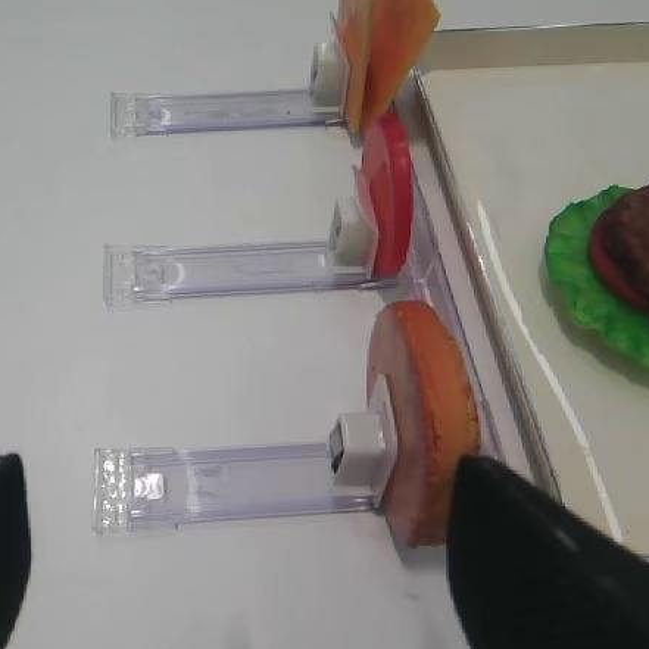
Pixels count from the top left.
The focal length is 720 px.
Going 31 cm along the direction the fingers point: short of the dark red tomato slice seen at (611, 278) still? Nope
Would lining up on the dark red tomato slice seen at (611, 278) mean heading right? Yep
